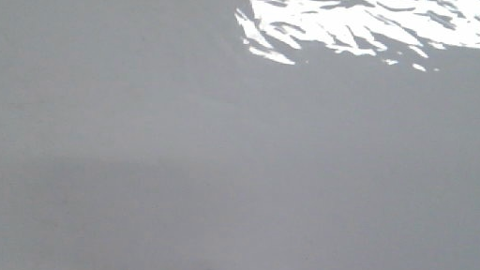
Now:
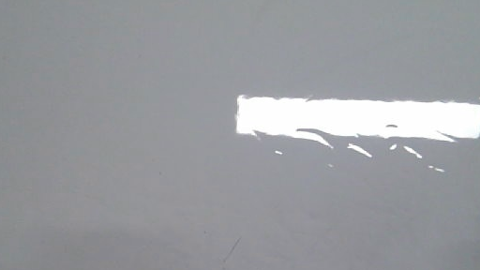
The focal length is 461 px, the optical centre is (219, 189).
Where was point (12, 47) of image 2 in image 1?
out of view
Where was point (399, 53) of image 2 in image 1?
out of view
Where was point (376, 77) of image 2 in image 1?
out of view
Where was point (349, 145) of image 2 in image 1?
out of view
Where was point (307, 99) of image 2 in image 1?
out of view
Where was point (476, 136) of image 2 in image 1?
out of view
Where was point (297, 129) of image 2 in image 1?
out of view
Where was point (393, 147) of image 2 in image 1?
out of view
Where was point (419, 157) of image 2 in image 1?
out of view
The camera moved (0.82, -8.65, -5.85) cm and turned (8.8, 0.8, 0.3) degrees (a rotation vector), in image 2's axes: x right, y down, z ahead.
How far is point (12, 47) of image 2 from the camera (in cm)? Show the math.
In image 1: out of view, so can't triangulate
Depth ≈ 27.1 cm
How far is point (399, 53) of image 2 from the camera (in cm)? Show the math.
In image 1: out of view, so can't triangulate
Depth ≈ 27.5 cm
